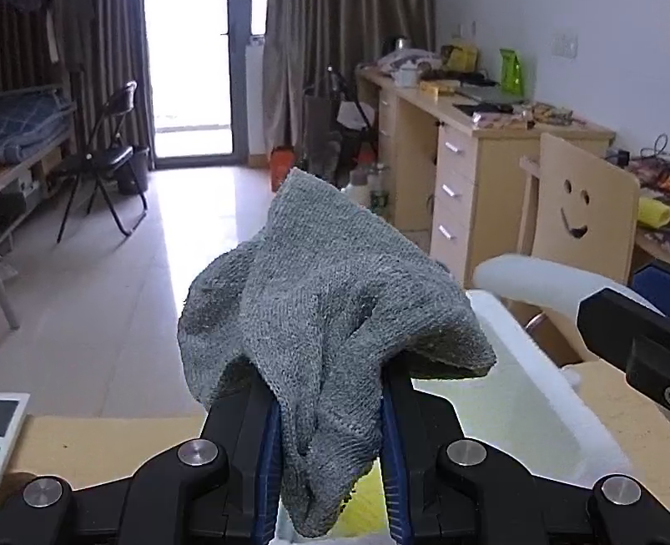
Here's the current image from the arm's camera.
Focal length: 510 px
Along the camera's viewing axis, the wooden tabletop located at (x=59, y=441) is 0.39 m out.
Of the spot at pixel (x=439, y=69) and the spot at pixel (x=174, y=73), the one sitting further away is the spot at pixel (x=174, y=73).
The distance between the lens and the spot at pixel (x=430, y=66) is 2.51 m.
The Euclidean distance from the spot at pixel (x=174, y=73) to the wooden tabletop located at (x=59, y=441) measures 3.38 m.
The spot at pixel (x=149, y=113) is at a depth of 3.29 m.
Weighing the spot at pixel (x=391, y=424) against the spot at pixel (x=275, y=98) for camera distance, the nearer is the spot at pixel (x=391, y=424).
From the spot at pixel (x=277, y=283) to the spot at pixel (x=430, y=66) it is 2.68 m.
